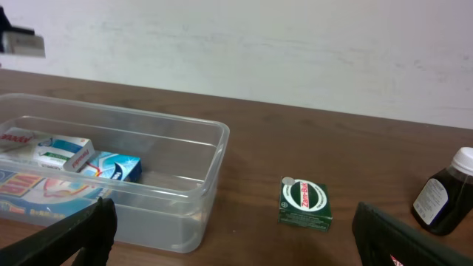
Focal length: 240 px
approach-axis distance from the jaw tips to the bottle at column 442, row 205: 15.1 centimetres.
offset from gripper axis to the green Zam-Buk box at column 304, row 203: 8.6 centimetres right / 13.2 centimetres down.
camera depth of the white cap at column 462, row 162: 26.6 centimetres.
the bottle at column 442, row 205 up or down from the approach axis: Down.
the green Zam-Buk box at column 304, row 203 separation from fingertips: 22.5 centimetres.
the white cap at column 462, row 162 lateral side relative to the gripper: Right.
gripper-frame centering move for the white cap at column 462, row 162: 25.4 centimetres right / 7.1 centimetres down.
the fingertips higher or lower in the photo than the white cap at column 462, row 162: Lower.
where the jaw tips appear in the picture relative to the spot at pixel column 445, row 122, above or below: Below.
